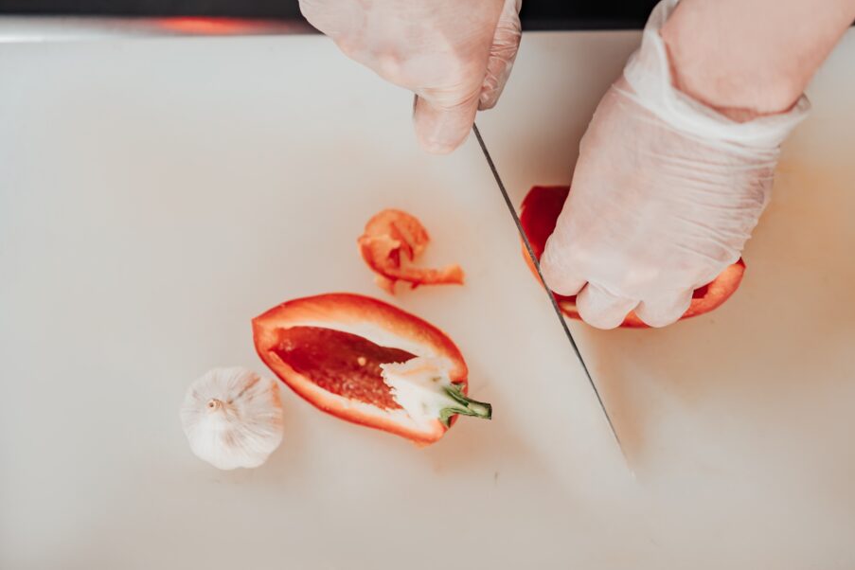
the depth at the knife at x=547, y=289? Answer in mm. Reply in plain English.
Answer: The camera sees the knife at x=547, y=289 at a depth of 558 mm.
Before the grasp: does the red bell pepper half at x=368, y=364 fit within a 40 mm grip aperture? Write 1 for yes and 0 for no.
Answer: 0
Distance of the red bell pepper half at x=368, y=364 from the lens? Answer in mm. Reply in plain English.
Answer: Looking through the camera, the red bell pepper half at x=368, y=364 is about 554 mm away.
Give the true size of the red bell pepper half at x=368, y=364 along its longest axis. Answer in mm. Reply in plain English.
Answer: The maximum extent of the red bell pepper half at x=368, y=364 is roughly 130 mm.
